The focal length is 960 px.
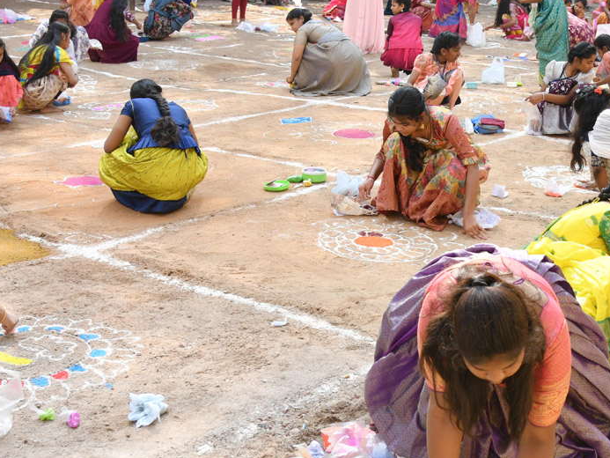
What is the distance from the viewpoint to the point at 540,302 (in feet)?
8.34

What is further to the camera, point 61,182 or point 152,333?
point 61,182

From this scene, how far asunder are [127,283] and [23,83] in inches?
176

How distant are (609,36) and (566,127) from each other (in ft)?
4.24

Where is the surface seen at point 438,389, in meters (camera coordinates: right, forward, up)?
(0.35, 2.59, -0.43)

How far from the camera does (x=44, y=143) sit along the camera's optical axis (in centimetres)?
785

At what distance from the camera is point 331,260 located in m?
5.44

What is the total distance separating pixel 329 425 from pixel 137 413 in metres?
0.73

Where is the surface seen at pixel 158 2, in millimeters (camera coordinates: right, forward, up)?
(-2084, 13633, 3234)

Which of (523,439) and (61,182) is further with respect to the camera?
(61,182)

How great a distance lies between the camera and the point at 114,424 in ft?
11.9

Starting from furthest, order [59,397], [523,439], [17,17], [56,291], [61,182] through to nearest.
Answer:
[17,17]
[61,182]
[56,291]
[59,397]
[523,439]

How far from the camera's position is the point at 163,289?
16.2 feet

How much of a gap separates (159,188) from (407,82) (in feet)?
16.4

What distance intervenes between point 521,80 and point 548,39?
0.95m

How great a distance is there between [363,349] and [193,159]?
7.68 feet

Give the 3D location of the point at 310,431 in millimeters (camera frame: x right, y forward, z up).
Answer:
(19, 3601, -754)

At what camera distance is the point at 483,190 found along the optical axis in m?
6.86

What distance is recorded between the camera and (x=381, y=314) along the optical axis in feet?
15.7

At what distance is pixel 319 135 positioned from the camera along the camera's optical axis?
8.44m

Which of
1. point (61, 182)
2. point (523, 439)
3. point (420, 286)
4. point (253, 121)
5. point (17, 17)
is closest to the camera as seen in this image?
point (523, 439)

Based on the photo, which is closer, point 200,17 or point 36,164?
point 36,164

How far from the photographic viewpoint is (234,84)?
10.7m
